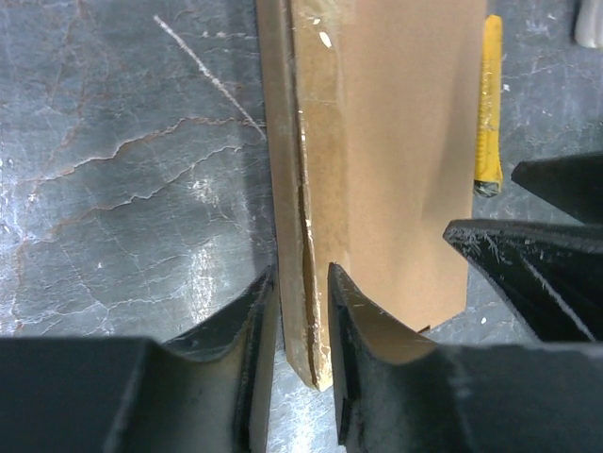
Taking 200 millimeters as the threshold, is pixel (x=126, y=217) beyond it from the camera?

no

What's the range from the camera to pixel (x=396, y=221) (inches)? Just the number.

8.0

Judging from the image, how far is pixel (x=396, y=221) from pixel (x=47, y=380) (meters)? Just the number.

0.185

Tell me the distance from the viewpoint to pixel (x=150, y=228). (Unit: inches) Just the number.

6.6

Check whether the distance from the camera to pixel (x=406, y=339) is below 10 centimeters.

yes

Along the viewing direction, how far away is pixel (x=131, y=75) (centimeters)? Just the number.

15.0

